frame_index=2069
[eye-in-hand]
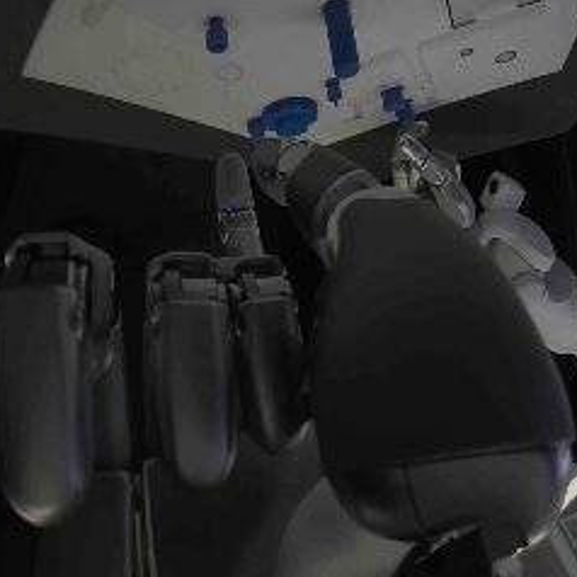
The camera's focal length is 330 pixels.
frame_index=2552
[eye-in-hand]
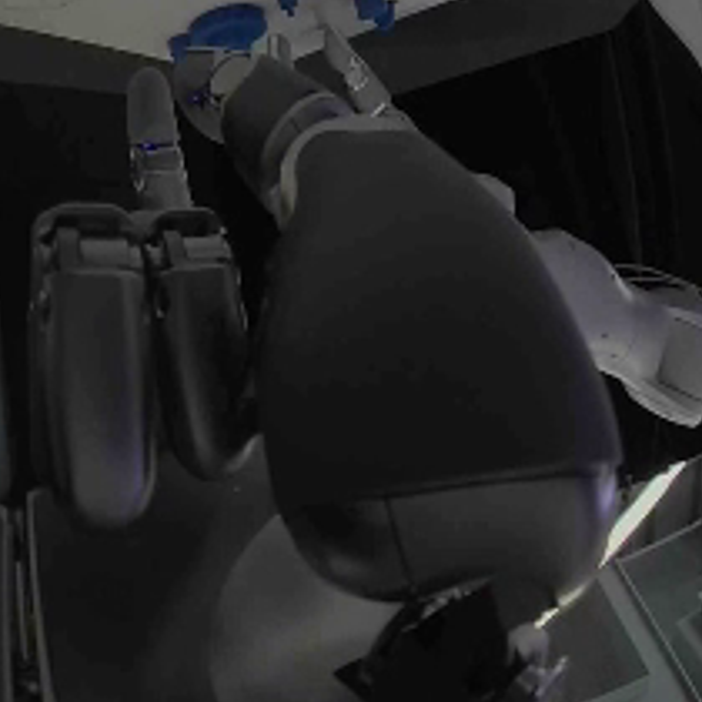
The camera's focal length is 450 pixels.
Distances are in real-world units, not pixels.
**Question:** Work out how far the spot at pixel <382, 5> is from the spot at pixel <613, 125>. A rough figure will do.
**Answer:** approximately 1332 mm

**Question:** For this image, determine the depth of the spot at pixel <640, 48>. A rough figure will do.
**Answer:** approximately 1176 mm

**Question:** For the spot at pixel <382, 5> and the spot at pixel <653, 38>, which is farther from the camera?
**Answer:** the spot at pixel <653, 38>

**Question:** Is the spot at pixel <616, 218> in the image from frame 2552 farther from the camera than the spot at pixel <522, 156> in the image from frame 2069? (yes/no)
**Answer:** yes

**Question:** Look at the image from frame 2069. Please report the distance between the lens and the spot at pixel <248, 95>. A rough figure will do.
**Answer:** approximately 279 mm

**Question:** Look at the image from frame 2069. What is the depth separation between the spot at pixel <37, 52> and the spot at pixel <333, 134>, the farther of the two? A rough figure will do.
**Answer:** approximately 264 mm

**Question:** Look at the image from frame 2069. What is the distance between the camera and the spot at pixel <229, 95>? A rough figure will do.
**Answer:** approximately 272 mm

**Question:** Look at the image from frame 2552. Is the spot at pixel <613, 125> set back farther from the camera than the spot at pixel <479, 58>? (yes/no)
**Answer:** yes

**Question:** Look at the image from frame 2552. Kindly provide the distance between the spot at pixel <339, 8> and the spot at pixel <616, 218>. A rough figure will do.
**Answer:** approximately 1379 mm

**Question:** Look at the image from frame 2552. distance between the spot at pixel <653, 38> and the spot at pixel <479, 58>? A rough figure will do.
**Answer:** approximately 1027 mm

